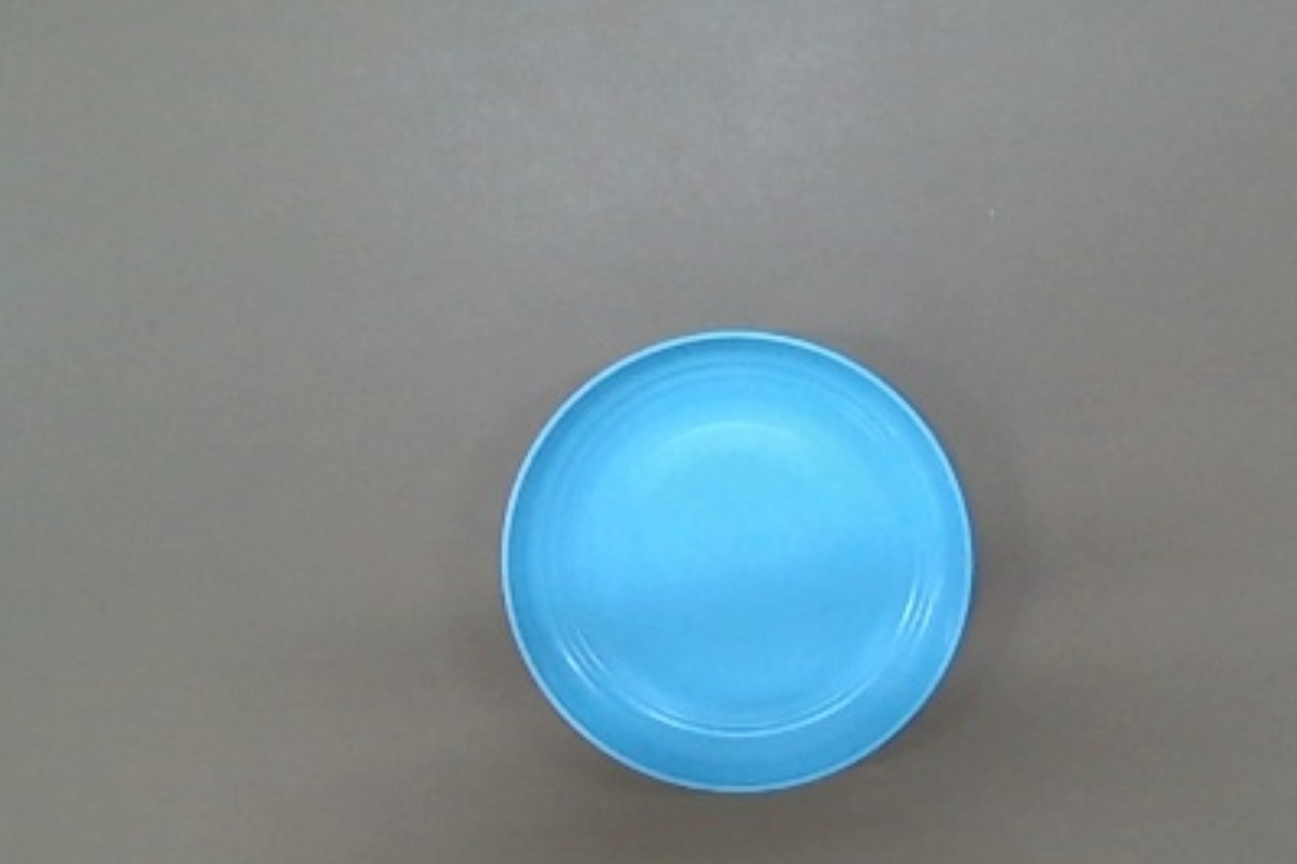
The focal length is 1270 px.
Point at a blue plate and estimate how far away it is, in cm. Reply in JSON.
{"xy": [738, 536], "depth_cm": 54.8}
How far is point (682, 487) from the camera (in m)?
0.546
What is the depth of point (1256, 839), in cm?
56.9
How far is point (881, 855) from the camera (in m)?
0.573
